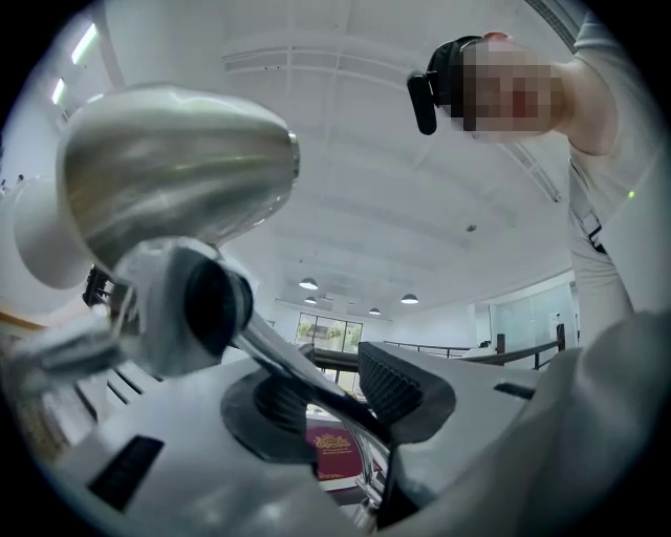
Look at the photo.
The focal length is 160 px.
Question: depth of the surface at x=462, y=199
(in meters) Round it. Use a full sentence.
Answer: The surface at x=462, y=199 appears at a camera distance of 2.51 meters.

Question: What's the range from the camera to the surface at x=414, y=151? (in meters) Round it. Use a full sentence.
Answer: The surface at x=414, y=151 is at a depth of 2.02 meters.

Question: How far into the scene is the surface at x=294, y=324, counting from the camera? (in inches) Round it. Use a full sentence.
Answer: The distance from the camera to the surface at x=294, y=324 is 284 inches.

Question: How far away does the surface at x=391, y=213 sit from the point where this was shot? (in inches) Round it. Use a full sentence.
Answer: Looking through the camera, the surface at x=391, y=213 is about 133 inches away.

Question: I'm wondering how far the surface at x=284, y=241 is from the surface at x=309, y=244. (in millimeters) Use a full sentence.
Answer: Taking depth into account, the surface at x=309, y=244 and the surface at x=284, y=241 are 855 millimeters apart.

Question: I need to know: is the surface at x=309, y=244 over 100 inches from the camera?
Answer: yes

